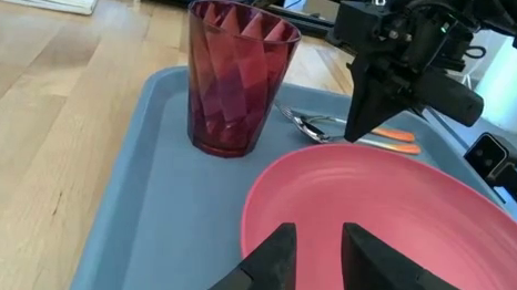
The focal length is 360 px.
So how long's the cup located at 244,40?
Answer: approximately 13.4cm
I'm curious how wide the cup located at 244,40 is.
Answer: approximately 7.7cm
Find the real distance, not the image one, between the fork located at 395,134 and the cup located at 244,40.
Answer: approximately 26.7cm
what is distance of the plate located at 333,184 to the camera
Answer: approximately 33.2cm
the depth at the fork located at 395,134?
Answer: approximately 46.0cm
